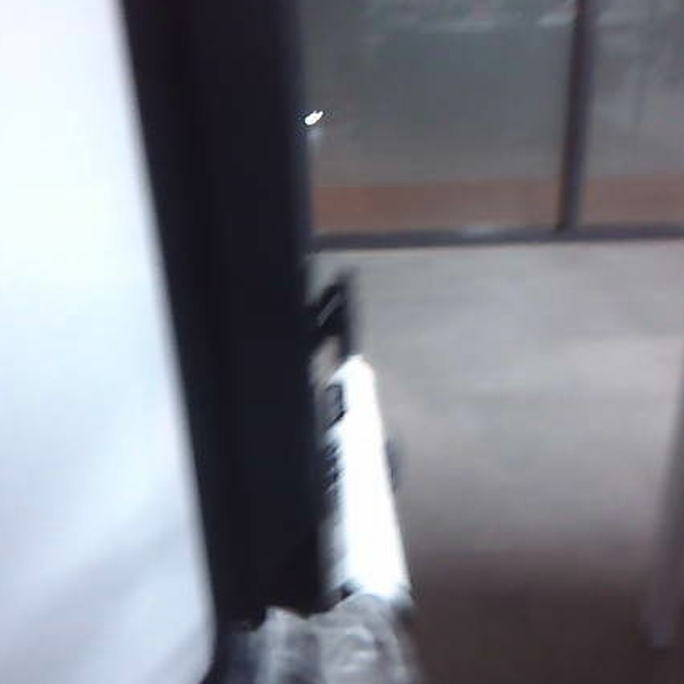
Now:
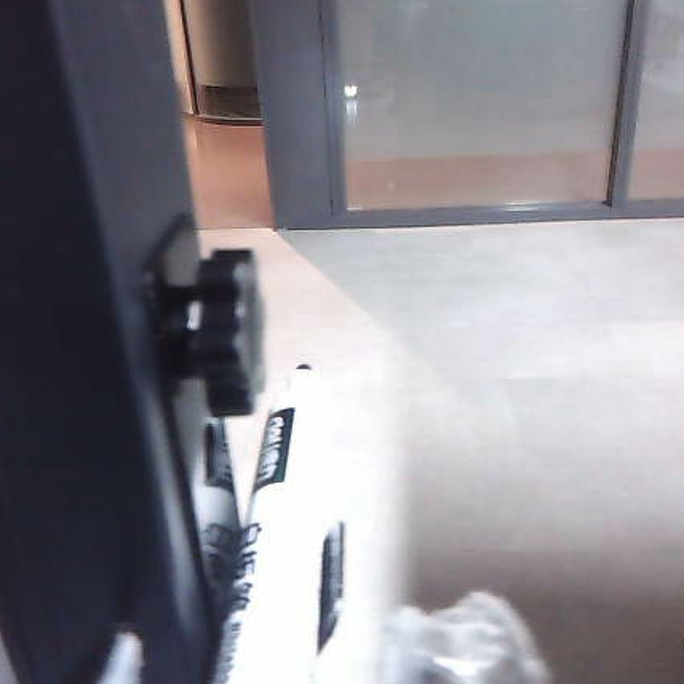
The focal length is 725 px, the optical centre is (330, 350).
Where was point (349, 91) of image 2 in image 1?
[312, 119]
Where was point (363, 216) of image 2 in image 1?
[329, 239]
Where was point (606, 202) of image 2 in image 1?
[559, 226]
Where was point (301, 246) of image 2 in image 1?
hidden
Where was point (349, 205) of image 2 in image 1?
[316, 228]
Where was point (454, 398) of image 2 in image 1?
[422, 411]
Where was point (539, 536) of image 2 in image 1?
[504, 536]
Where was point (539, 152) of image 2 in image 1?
[496, 179]
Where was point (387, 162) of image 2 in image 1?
[353, 187]
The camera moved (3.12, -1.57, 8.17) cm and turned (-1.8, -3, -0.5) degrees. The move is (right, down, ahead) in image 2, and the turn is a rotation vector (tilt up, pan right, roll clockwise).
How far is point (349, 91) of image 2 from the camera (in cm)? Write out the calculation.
In image 1: (312, 119)
Lens distortion: small
With the camera's turn undone = (312, 119) rotated by (1.8, 3, 0.5) degrees = (352, 94)
Shift in x = 352 − 349 = 3 px, too small to triangulate
Estimated depth ≈ 256.6 cm
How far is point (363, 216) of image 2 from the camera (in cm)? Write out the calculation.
In image 1: (329, 239)
Lens distortion: small
With the camera's turn undone = (329, 239) rotated by (1.8, 3, 0.5) degrees = (368, 216)
Shift in x = 368 − 363 = 5 px, too small to triangulate
Estimated depth ≈ 276.7 cm
